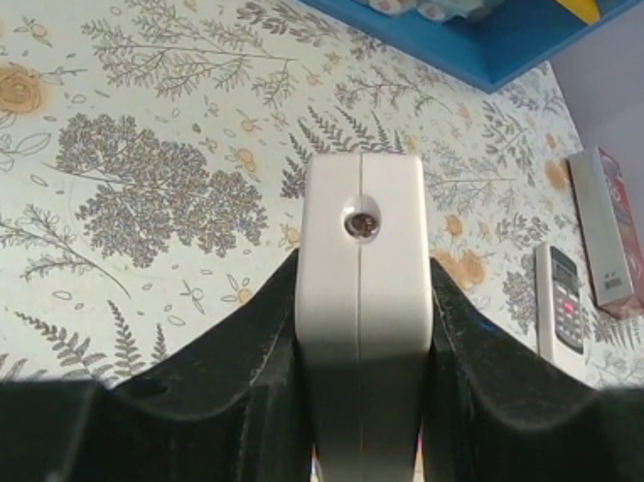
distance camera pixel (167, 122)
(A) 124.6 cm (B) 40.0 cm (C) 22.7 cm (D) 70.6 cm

B

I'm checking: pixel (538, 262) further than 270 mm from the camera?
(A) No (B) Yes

B

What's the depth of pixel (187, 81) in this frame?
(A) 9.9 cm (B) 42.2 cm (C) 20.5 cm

B

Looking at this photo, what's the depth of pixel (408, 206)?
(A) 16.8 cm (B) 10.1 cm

B

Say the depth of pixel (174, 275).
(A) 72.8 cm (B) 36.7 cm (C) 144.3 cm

B

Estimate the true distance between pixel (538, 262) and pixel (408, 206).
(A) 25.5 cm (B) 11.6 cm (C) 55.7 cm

C

